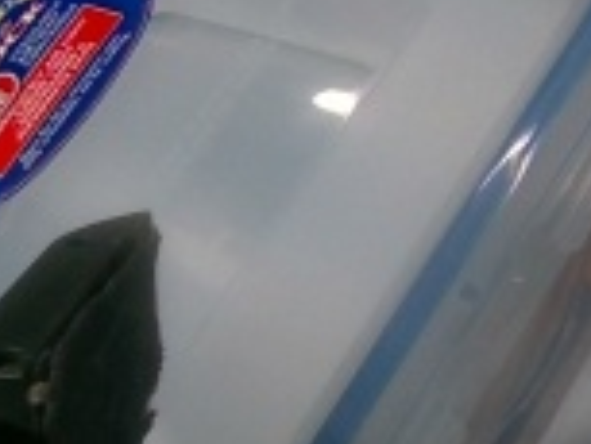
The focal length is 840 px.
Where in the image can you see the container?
(287, 67)

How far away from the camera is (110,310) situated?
8.1 cm

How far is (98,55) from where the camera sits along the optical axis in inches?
6.00

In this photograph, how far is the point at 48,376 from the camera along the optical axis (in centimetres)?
6.9

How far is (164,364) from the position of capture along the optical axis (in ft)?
0.318

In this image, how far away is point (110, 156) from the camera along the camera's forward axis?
138mm

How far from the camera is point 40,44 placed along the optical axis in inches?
6.40

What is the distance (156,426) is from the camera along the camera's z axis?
94 millimetres
